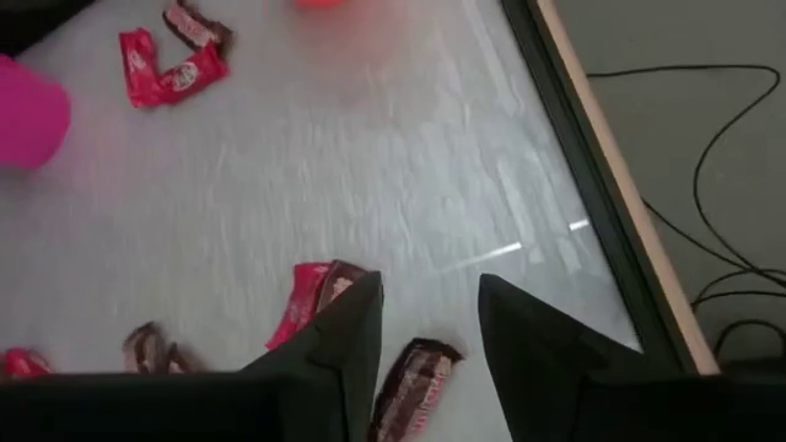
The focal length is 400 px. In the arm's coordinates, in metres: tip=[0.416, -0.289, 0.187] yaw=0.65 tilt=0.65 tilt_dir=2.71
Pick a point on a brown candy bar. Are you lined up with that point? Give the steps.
Brown candy bar: at (421, 368)
Spot straight below the gripper: (498, 299)
Gap right in the image ≈ -0.049 m
Gap up in the image ≈ -0.046 m
Image right, in the arm's axes = (cos(yaw), sin(yaw)) = (cos(0.65), sin(0.65)) = (0.796, 0.605)
Image up, in the arm's axes = (-sin(yaw), cos(yaw)) = (-0.605, 0.796)
Move = gap right × image right + gap up × image up = -0.049 × (0.796, 0.605) + (-0.046) × (-0.605, 0.796) = (-0.011, -0.066) m
Target = tip + move = (0.416, -0.289) + (-0.011, -0.066) = (0.405, -0.355) m
Length of the move = √((-0.011)² + (-0.066)²) = 0.067 m
Lined up (within 0.02 m)? 0.067 ≥ 0.02, so no
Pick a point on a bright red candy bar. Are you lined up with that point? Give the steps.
Bright red candy bar: at (189, 77)
Spot straight below the gripper: (498, 299)
Gap right in the image ≈ -0.291 m
Gap up in the image ≈ 0.221 m
Image right, in the arm's axes = (cos(yaw), sin(yaw)) = (cos(0.65), sin(0.65)) = (0.796, 0.605)
Image up, in the arm's axes = (-sin(yaw), cos(yaw)) = (-0.605, 0.796)
Move = gap right × image right + gap up × image up = -0.291 × (0.796, 0.605) + 0.221 × (-0.605, 0.796) = (-0.365, 0.000) m
Target = tip + move = (0.416, -0.289) + (-0.365, 0.000) = (0.051, -0.289) m
Length of the move = √((-0.365)² + 0.000²) = 0.365 m
Lined up (within 0.02 m)? 0.365 ≥ 0.02, so no
